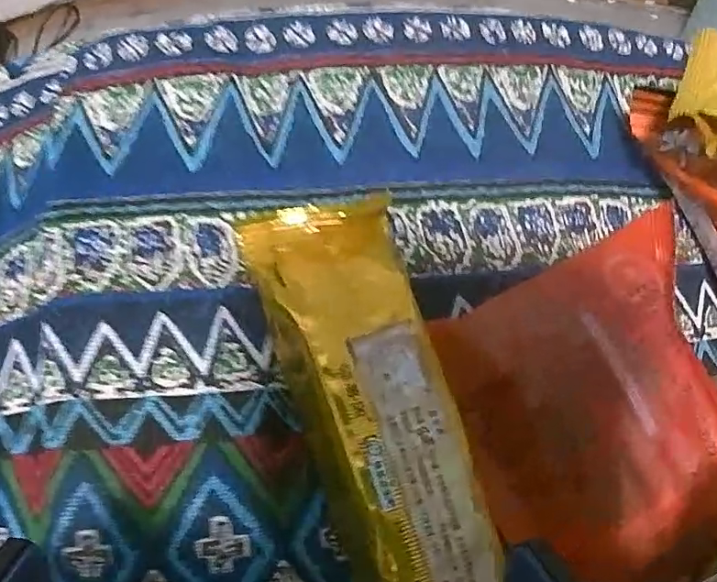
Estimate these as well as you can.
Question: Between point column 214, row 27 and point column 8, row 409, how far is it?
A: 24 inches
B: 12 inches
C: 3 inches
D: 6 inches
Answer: D

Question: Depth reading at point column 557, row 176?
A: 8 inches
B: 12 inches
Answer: A

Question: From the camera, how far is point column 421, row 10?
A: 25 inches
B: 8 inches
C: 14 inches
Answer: B

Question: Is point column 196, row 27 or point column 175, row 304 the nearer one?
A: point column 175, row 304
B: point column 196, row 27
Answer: A

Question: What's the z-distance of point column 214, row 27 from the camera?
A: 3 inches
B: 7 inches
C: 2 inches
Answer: B

